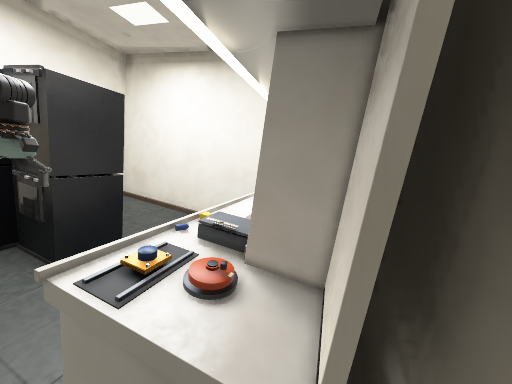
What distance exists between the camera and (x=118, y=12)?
2548 mm

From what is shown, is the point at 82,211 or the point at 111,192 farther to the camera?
the point at 111,192

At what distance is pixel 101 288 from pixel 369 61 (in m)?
0.805

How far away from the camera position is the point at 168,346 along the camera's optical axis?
1.168ft

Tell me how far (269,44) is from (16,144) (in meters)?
0.701

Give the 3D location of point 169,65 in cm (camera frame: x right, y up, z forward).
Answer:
(-151.6, 221.6, 353.3)

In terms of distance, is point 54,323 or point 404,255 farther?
point 54,323

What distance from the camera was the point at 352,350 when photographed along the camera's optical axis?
263mm

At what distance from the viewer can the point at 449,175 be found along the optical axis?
0.415 meters

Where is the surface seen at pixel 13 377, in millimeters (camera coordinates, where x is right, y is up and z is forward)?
(-1215, -930, 1011)

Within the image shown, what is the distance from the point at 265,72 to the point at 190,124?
3062mm

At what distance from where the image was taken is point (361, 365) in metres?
0.695

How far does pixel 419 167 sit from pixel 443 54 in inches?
12.81

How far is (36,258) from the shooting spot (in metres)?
1.907

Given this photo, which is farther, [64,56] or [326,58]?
[64,56]

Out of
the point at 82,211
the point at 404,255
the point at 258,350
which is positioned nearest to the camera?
the point at 258,350

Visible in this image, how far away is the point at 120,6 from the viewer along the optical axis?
7.946 feet

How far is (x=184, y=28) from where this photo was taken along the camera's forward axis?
8.869 feet

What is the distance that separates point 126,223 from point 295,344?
10.552 feet

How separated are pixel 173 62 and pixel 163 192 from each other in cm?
233.4

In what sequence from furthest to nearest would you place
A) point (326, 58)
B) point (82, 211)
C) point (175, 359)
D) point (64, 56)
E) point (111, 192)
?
point (64, 56), point (111, 192), point (82, 211), point (326, 58), point (175, 359)

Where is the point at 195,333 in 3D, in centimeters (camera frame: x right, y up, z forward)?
(-11.6, -27.2, 38.8)

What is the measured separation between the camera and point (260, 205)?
1.992 feet
